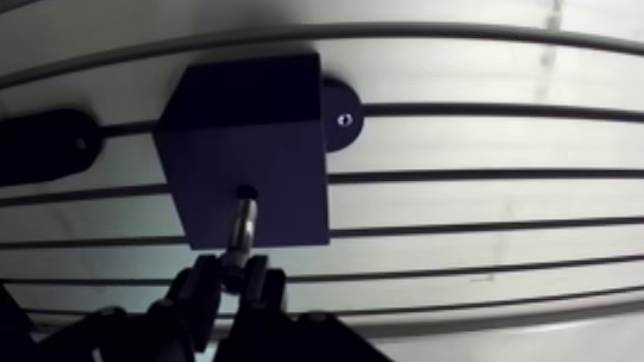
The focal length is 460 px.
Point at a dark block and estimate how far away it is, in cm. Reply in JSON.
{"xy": [238, 133], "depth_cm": 18.8}
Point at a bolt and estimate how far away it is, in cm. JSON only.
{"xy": [343, 119], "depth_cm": 24.9}
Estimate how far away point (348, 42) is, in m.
0.227
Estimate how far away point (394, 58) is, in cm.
23.3
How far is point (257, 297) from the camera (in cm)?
14.4
